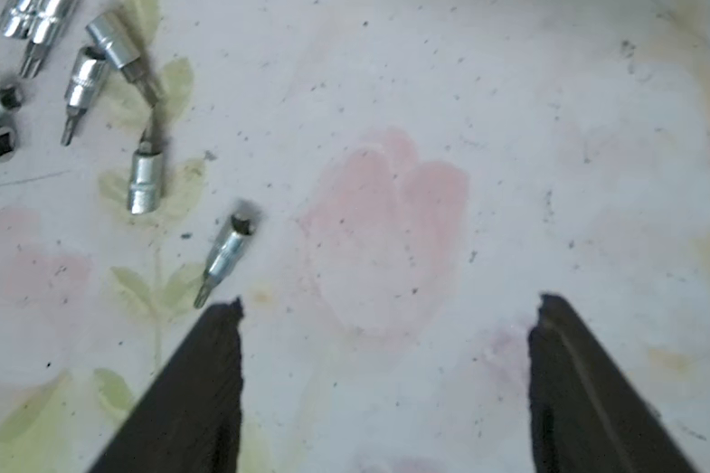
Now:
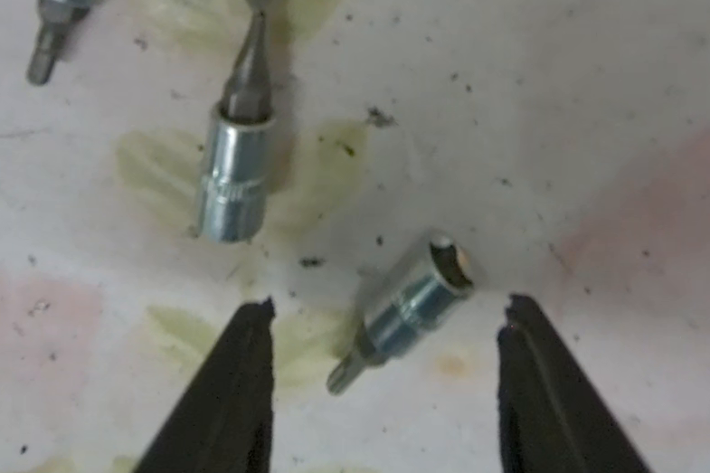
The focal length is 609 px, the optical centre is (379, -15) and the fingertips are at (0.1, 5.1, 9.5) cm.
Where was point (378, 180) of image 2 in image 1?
[212, 188]
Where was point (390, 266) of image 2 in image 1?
[220, 233]
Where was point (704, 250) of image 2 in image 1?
[369, 218]
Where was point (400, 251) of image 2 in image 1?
[223, 225]
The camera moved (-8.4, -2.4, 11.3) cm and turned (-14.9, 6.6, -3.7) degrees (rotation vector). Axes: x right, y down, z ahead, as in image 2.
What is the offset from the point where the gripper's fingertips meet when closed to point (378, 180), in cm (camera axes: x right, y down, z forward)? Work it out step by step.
Same point in image 1: (212, 188)
Lens distortion: small
Corrected for the turn = (212, 188) rotated by (14.9, -6.6, 3.7) degrees = (136, 14)
Disparity in x = 136 - 378 = -242 px
Pixels from centre = 136 - 379 = -243 px
Depth = (focal length * move right - pixels from centre * move ahead) / disparity = (609 * (-8.4) - (-243) * 11.3) / (-242) = (-5115.6 - (-2745.9)) / (-242) = -2369.7 / (-242) = 9.8 cm
Right of the camera: about 0.0 cm
Down from the camera: about 2.9 cm
From the fingertips = (right, down, depth) - fingertips = (0.0, 2.9, 9.8) - (0.1, 5.1, 9.5) = (-0.1, -2.2, 0.3) cm
Is that point where the fingertips would close? maybe
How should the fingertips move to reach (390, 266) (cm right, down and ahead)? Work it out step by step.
Same point in image 1: (220, 233)
Lens distortion: small
Corrected for the turn = (220, 233) rotated by (14.9, -6.6, 3.7) degrees = (145, 56)
Disparity in x = 145 - 390 = -245 px
Pixels from centre = 145 - 379 = -234 px
Depth = (focal length * move right - pixels from centre * move ahead) / disparity = (609 * (-8.4) - (-234) * 11.3) / (-245) = (-5115.6 - (-2644.2)) / (-245) = -2471.4 / (-245) = 10.1 cm
Right of the camera: about 0.2 cm
Down from the camera: about 4.4 cm
From the fingertips = (right, down, depth) - fingertips = (0.2, 4.4, 10.1) - (0.1, 5.1, 9.5) = (0.1, -0.7, 0.6) cm
Is that point where the fingertips would close? maybe
